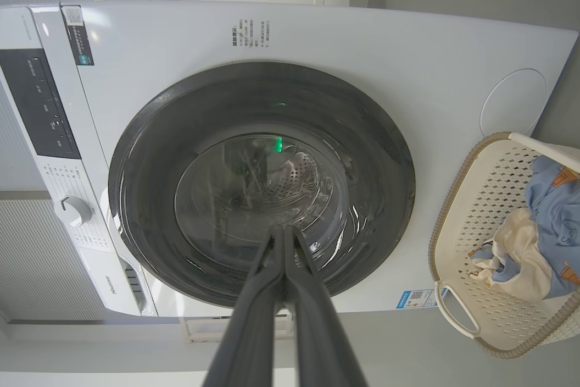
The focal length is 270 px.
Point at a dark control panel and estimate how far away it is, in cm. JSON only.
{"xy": [37, 101], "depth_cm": 36.4}
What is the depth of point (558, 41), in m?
0.35
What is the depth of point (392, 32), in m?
0.33
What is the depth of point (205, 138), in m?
0.38
